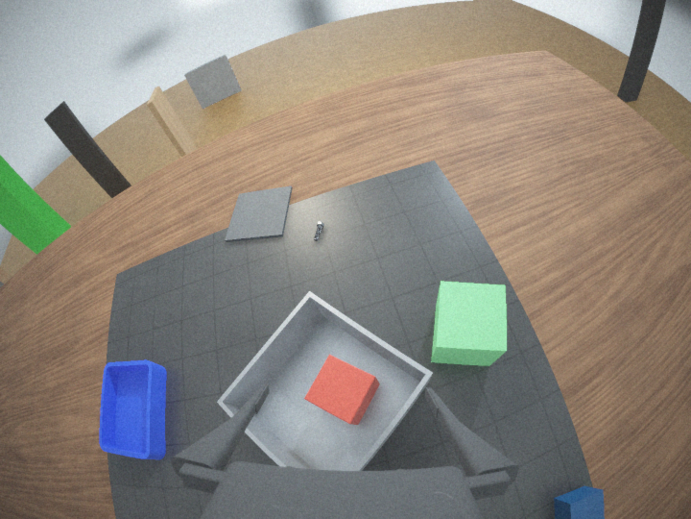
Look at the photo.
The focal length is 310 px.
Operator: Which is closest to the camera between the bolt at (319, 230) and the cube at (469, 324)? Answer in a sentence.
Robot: Looking at the bolt at (319, 230) and the cube at (469, 324), what sits nearer the lens is the cube.
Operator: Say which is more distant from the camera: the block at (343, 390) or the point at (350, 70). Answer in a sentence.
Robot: Seen from the camera, of the block at (343, 390) and the point at (350, 70) the further one is the point at (350, 70).
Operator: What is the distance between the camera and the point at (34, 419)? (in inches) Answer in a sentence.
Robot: The z-distance from the camera to the point at (34, 419) is 11.0 inches.
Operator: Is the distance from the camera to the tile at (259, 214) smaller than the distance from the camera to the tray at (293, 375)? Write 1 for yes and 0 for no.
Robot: 0
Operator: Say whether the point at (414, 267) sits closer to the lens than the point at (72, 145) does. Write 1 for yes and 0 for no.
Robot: 1
